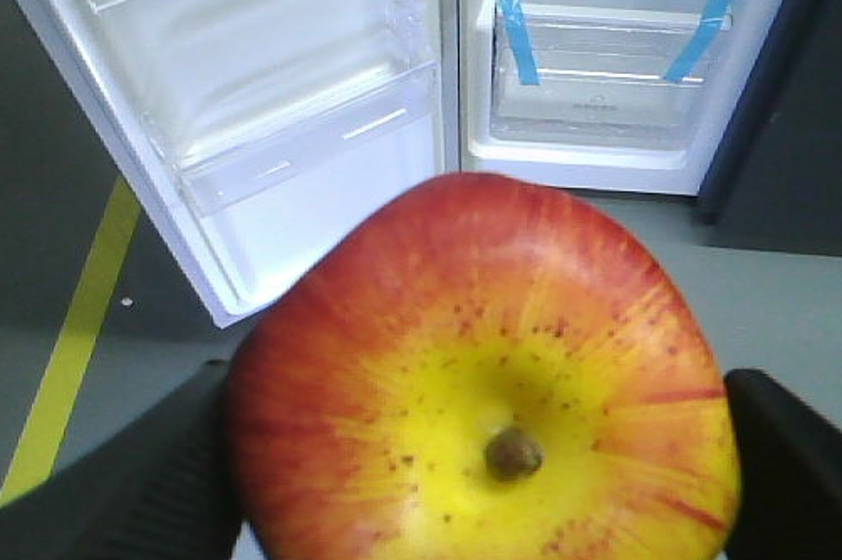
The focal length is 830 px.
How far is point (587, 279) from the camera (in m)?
0.106
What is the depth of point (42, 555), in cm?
7.1
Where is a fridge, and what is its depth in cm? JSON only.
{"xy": [292, 31], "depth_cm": 80.0}
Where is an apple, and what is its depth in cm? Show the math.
Pixel: (478, 413)
Endpoints: (228, 409), (727, 409)
Size in pixels = 727 - 228 = 499 px
Real size ≈ 6.0 cm
Depth = focal length * real size / size in pixels = 830 * 6.0 / 499 = 10.0 cm
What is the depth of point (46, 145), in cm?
139.2
